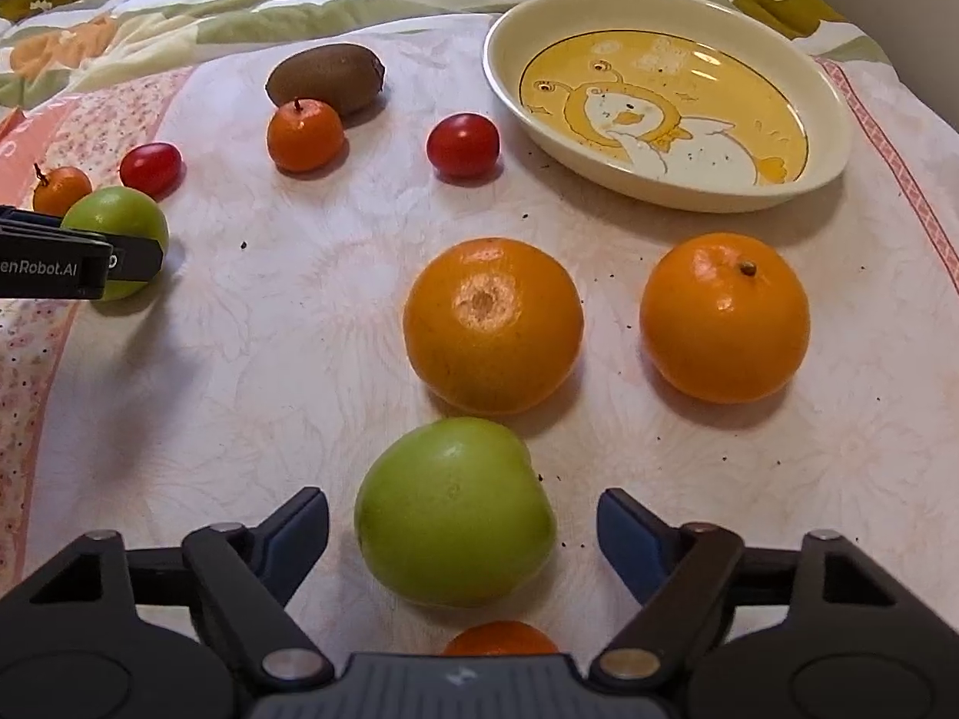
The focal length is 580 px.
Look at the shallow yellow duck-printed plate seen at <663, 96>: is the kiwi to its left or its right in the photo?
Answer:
left
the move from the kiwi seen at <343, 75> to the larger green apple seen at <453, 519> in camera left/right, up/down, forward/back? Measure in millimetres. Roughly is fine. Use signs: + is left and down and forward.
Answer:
(-59, 189, -130)
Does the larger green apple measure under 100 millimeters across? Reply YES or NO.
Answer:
YES
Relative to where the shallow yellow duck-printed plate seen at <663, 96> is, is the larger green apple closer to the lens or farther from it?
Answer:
closer
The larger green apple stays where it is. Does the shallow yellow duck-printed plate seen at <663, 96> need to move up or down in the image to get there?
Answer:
down
